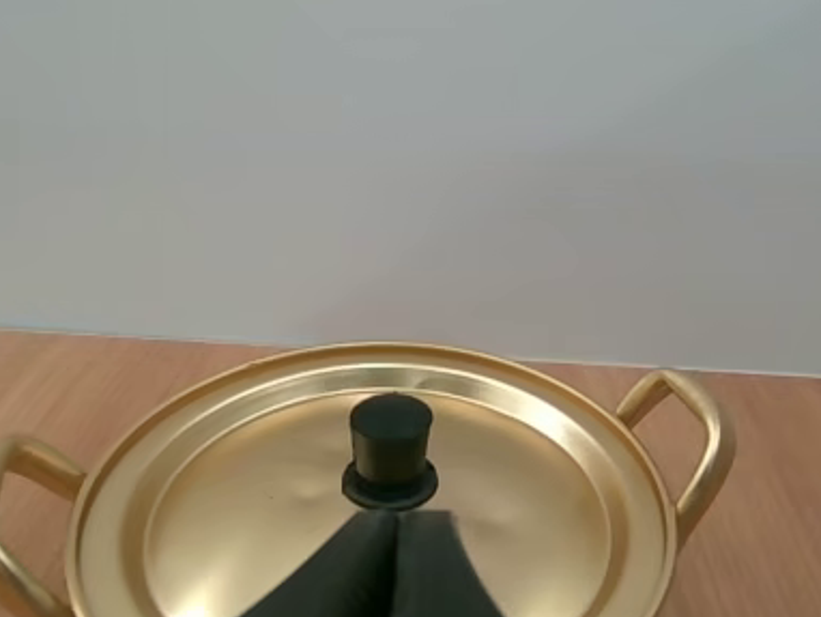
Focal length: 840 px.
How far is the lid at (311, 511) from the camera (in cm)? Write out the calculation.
Physical size ≈ 16.6 cm
Edges: (78, 508), (674, 517)
Size in the image = √((674 - 78)² + (517 - 508)²) = 596 px
Depth = focal length × physical size / size in the image = 840 × 16.6 / 596 = 23.4 cm
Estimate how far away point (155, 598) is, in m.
0.208
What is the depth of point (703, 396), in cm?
25.8
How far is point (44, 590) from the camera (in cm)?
19.8
